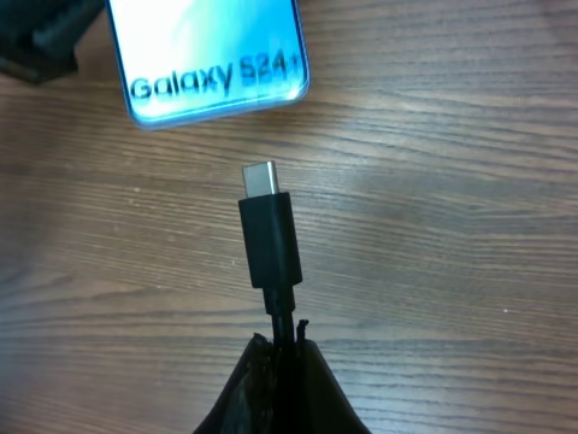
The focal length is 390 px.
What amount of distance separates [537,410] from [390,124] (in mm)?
221

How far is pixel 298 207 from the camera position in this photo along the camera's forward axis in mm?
288

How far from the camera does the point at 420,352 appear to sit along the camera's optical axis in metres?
0.28

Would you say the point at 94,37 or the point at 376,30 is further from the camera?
the point at 94,37

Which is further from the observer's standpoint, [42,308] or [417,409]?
[42,308]

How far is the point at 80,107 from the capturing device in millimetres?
320

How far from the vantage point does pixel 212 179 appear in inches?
11.84

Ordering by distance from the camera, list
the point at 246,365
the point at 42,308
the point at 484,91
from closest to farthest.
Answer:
the point at 246,365, the point at 484,91, the point at 42,308

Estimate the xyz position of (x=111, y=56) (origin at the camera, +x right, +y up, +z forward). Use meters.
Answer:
(-0.141, 0.128, 0.309)

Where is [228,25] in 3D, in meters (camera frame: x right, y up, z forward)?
(-0.024, 0.076, 0.154)

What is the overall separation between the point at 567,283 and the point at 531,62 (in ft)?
0.48

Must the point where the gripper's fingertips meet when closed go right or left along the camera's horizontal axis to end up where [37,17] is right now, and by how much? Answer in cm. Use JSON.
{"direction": "left", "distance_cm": 10.7}

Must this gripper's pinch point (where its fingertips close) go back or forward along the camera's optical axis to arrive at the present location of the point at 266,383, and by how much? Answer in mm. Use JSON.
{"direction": "back", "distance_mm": 26}

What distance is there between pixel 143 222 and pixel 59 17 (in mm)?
174

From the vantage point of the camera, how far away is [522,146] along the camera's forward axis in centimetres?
25.1

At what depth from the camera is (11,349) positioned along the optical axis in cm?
36.2

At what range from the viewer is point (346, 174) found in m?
0.28

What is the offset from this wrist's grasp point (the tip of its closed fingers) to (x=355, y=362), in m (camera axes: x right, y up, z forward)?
(0.049, -0.073, 0.195)

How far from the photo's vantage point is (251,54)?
15.5 centimetres

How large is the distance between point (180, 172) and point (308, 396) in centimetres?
26.5

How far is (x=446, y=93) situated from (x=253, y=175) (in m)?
0.22

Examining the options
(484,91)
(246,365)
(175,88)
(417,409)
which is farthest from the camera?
(417,409)

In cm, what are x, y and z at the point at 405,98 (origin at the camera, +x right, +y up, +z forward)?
(7.9, 8.1, 26.4)

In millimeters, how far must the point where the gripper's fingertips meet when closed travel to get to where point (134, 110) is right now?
117

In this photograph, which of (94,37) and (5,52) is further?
(94,37)

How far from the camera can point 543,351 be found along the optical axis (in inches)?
10.25

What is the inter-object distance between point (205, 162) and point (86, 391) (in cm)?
23.3
